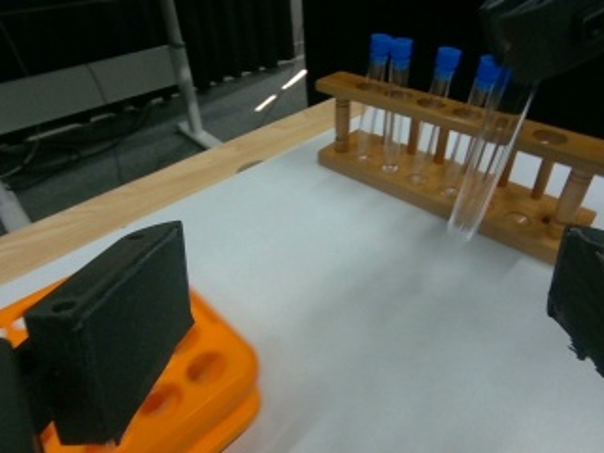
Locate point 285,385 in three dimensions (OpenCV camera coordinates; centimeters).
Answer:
(-0.9, 8.9, 22.9)

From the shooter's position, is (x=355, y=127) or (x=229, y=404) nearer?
(x=229, y=404)

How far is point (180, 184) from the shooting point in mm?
438

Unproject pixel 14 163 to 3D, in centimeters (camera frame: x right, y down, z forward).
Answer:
(-115.4, -25.4, 172.2)

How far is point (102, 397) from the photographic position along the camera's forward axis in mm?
66

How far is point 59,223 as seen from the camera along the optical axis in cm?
39.4

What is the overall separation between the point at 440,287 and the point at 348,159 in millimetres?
165

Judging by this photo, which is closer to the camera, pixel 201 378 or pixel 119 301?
pixel 119 301

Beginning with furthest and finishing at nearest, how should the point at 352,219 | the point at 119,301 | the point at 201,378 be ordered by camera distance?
the point at 352,219
the point at 201,378
the point at 119,301

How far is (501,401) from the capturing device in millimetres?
213

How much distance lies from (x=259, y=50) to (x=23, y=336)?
2.479 m

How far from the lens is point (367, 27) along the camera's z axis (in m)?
1.195

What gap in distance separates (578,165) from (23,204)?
170.7 centimetres

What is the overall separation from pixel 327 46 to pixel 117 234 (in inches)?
46.63

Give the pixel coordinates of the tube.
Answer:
(486, 180)

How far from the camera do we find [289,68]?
255.0cm

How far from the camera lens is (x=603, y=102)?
0.754 metres

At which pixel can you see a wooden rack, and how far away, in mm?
(555,144), 259 mm

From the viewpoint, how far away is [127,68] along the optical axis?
1.573 m
